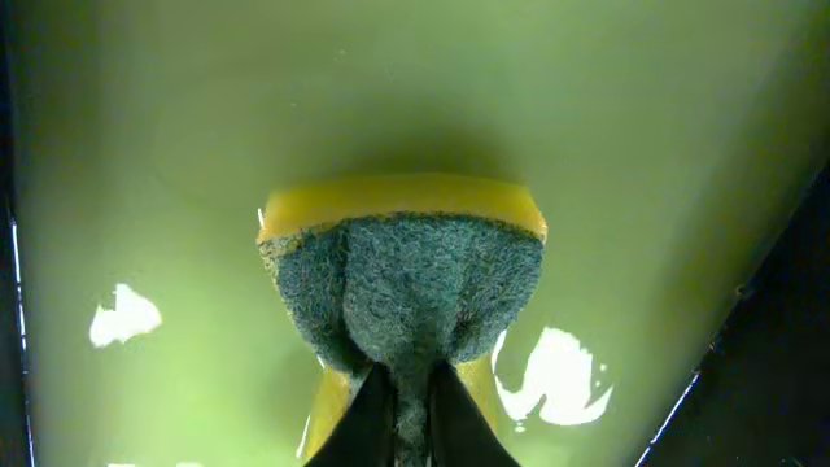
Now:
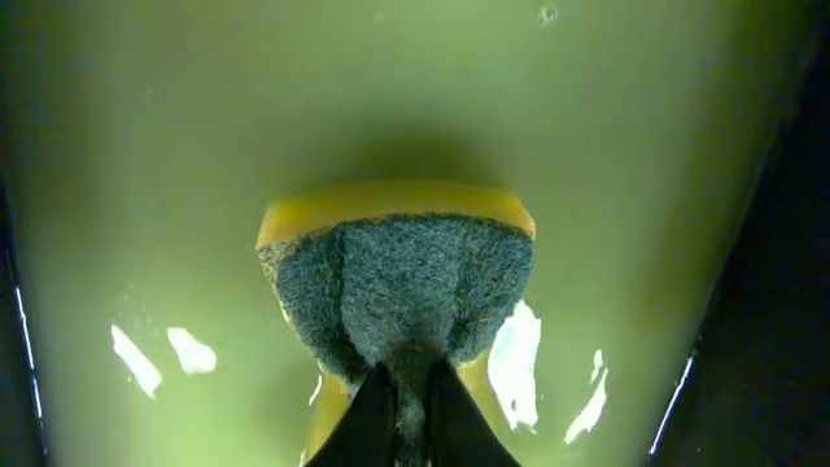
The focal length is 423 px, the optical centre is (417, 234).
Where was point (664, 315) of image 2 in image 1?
[678, 324]
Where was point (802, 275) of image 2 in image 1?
out of view
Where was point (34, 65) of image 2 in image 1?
out of view
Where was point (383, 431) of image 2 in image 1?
on the gripper
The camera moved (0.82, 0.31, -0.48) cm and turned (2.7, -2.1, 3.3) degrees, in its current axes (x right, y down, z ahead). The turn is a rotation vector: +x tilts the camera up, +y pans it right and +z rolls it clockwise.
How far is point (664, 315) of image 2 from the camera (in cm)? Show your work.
Same point in image 1: (678, 324)
Lens distortion: small
With the camera's turn undone = (678, 324) rotated by (-2.7, 2.1, -3.3) degrees = (708, 331)
Disparity in x = 708 - 664 = 44 px
Pixels from centre = 708 - 417 = 291 px
Depth = (focal length * move right - pixels from centre * move ahead) / disparity = (423 * 0.82 - 291 * (-0.48)) / 44 = (346.86 - (-139.68)) / 44 = 486.54 / 44 = 11.1 cm
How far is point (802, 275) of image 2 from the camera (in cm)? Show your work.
Same point in image 1: out of view, so can't triangulate
Depth by eye: about 8.7 cm
